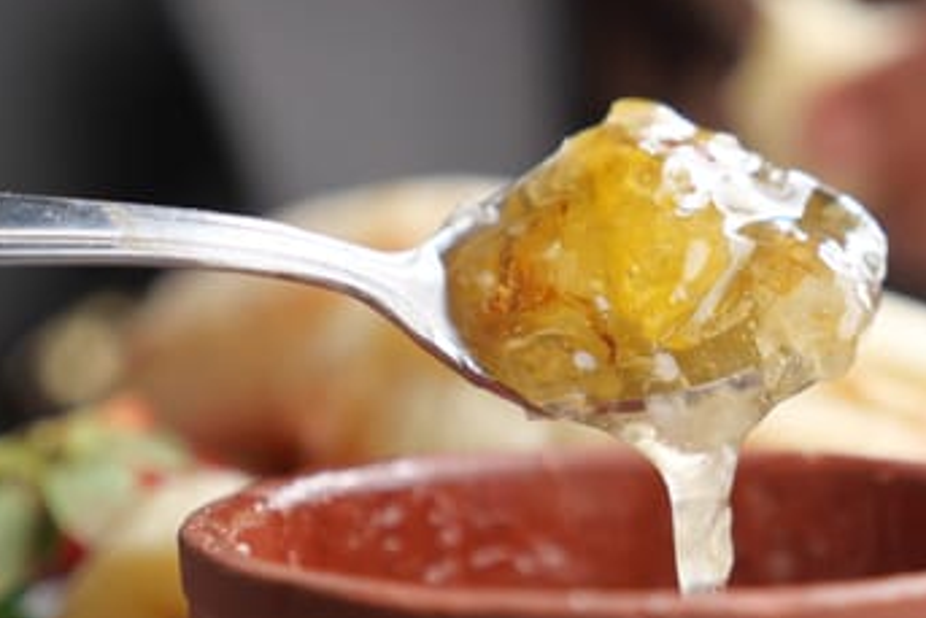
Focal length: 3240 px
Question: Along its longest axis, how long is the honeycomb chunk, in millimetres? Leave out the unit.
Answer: 40

